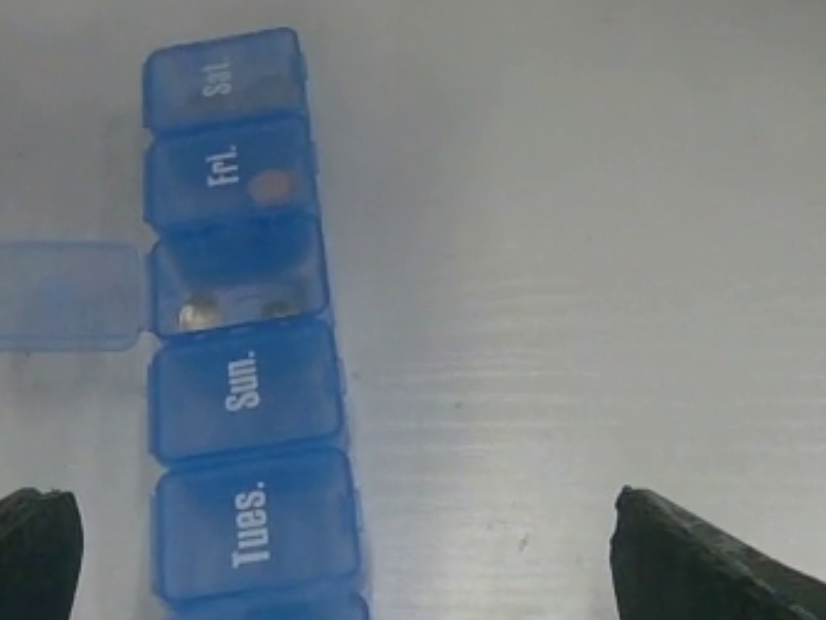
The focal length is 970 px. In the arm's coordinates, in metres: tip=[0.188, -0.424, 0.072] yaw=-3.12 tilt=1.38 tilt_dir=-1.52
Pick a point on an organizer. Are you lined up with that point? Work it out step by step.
Organizer: pixel (251, 392)
Going straight down, the gripper lands at: (361, 571)
Offset right in the picture ≈ -0.021 m
Offset up in the picture ≈ 0.036 m
Picture right, in the arm's axes = (cos(yaw), sin(yaw)) = (cos(-3.12), sin(-3.12)) = (-1.000, -0.022)
Picture up, in the arm's axes = (-sin(yaw), cos(yaw)) = (0.022, -1.000)
Move = offset right × picture right + offset up × picture up = -0.021 × (-1.000, -0.022) + 0.036 × (0.022, -1.000) = (0.022, -0.036) m
Goal = tip + move = (0.188, -0.424) + (0.022, -0.036) = (0.210, -0.460) m
Distance to move = √(0.022² + (-0.036)²) = 0.042 m
Lined up (within 0.02 m)? 0.042 ≥ 0.02, so no
